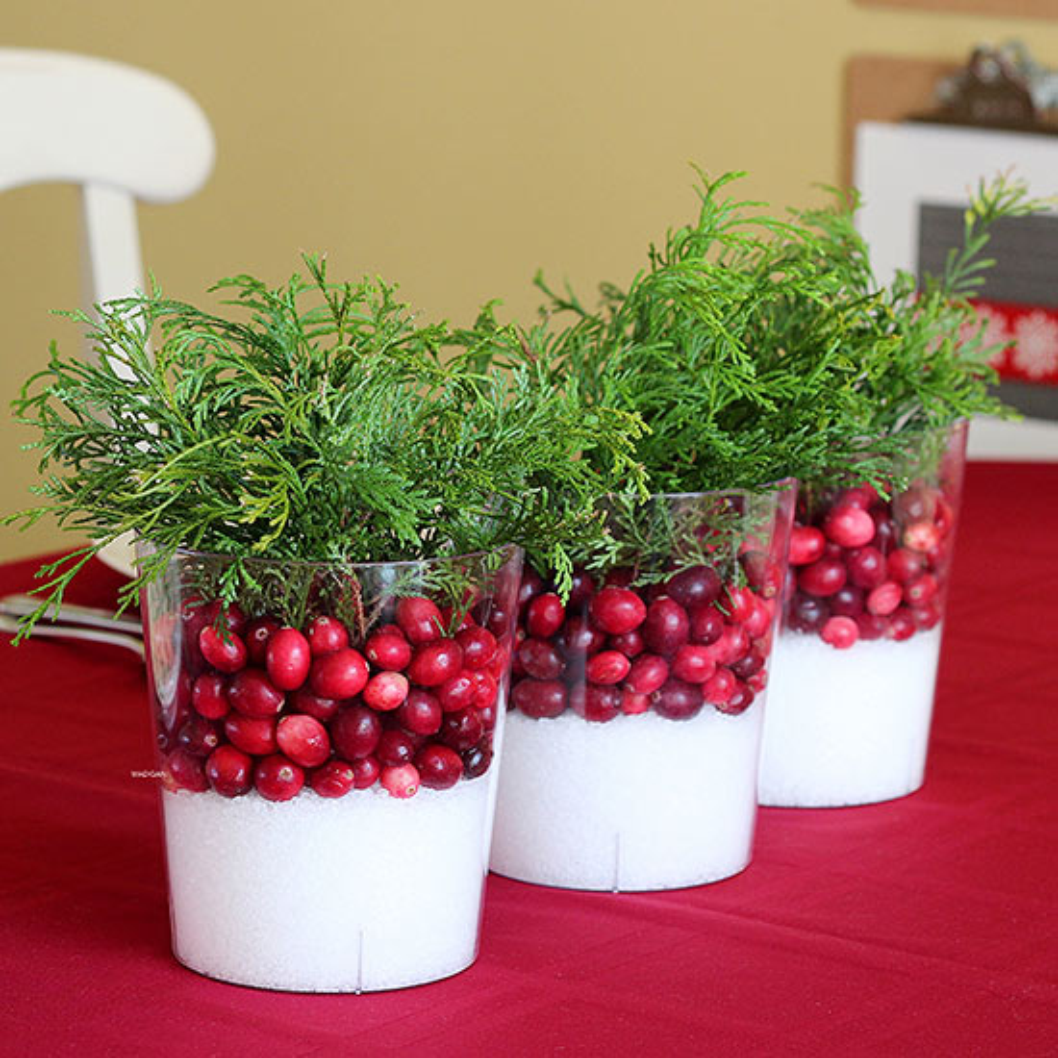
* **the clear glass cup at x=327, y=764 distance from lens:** 903 millimetres
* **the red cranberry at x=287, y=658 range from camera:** 883 millimetres
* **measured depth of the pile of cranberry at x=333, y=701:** 889 millimetres
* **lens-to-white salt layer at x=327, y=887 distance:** 920 millimetres
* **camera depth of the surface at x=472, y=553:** 914 millimetres
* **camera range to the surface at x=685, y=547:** 988 millimetres
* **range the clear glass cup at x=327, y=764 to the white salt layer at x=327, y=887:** 42 millimetres
